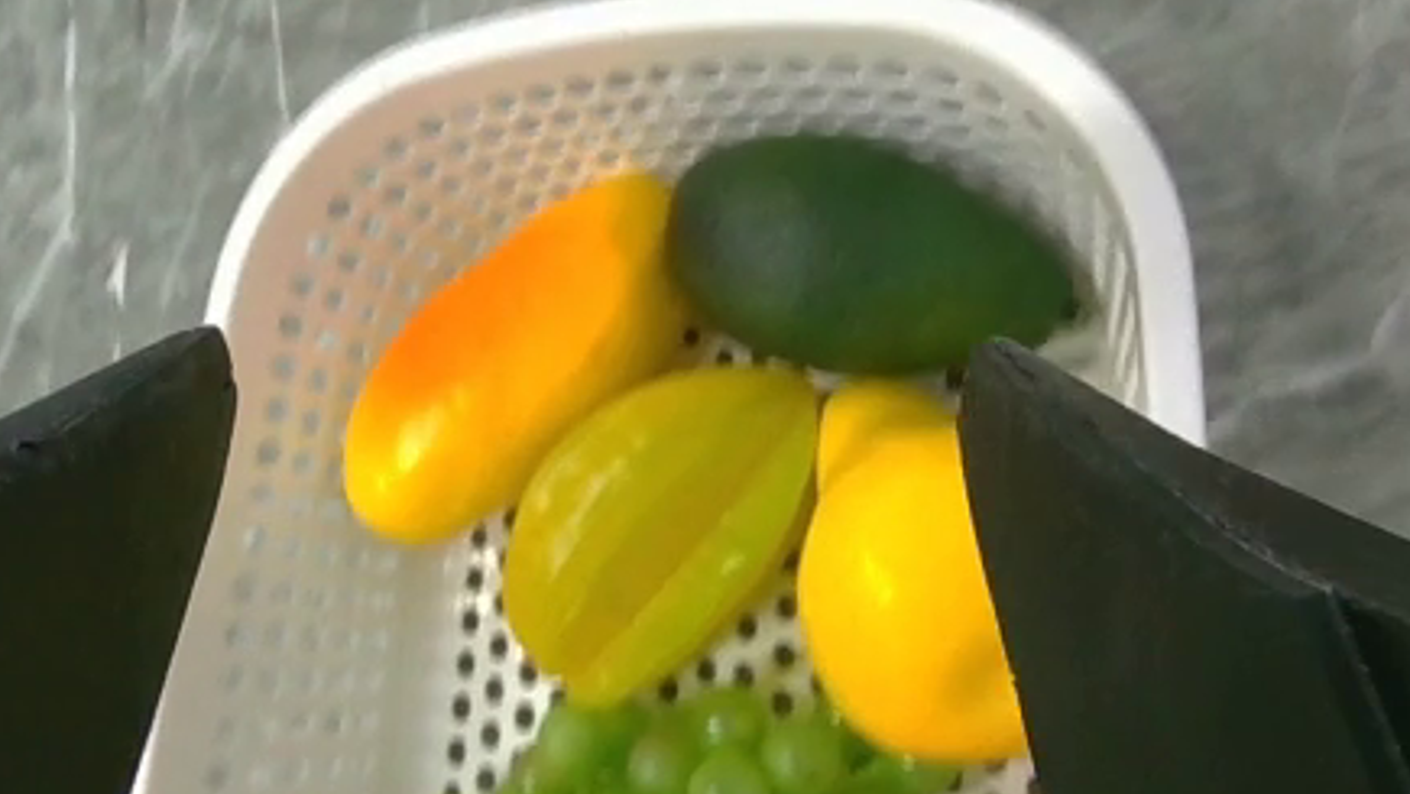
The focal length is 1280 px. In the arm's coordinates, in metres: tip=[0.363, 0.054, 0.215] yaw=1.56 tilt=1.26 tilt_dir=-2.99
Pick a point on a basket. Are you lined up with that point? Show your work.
Basket: pixel (351, 682)
Spot straight below the gripper: (907, 494)
Error right in the picture ≈ -0.172 m
Error up in the picture ≈ -0.038 m
Picture right, in the arm's axes = (cos(yaw), sin(yaw)) = (cos(1.56), sin(1.56)) = (0.011, 1.000)
Picture up, in the arm's axes = (-sin(yaw), cos(yaw)) = (-1.000, 0.011)
Move = error right · picture right + error up · picture up = -0.172 · (0.011, 1.000) + (-0.038) · (-1.000, 0.011) = (0.036, -0.172) m
New position = tip + move = (0.363, 0.054) + (0.036, -0.172) = (0.399, -0.118) m
Length of the move = √(0.036² + (-0.172)²) = 0.176 m
Lined up (within 0.02 m)? 0.176 ≥ 0.02, so no
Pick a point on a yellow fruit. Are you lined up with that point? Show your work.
Yellow fruit: pixel (899, 610)
Spot straight below the gripper: (907, 494)
Error right in the picture ≈ -0.003 m
Error up in the picture ≈ -0.023 m
Picture right, in the arm's axes = (cos(yaw), sin(yaw)) = (cos(1.56), sin(1.56)) = (0.011, 1.000)
Picture up, in the arm's axes = (-sin(yaw), cos(yaw)) = (-1.000, 0.011)
Move = error right · picture right + error up · picture up = -0.003 · (0.011, 1.000) + (-0.023) · (-1.000, 0.011) = (0.023, -0.003) m
New position = tip + move = (0.363, 0.054) + (0.023, -0.003) = (0.386, 0.051) m
Length of the move = √(0.023² + (-0.003)²) = 0.023 m
Lined up (within 0.02 m)? 0.023 ≥ 0.02, so no
